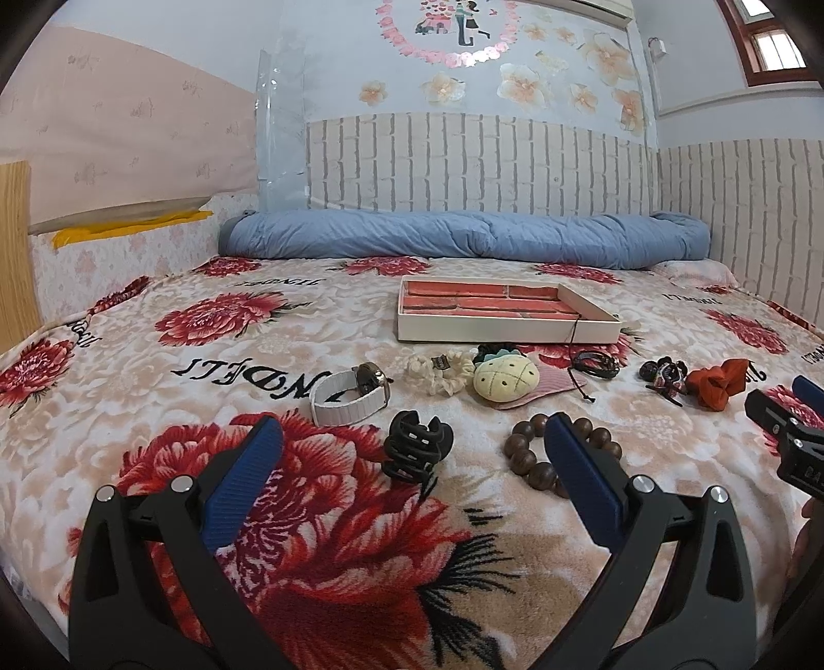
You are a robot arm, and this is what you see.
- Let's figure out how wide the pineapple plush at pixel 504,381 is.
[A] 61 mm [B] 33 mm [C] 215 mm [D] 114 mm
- A
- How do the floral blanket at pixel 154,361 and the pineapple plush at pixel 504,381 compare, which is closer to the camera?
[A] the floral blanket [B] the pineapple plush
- B
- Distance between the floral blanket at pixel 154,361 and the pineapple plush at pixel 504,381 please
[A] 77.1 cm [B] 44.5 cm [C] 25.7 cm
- B
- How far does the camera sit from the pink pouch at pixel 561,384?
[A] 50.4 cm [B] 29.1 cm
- B
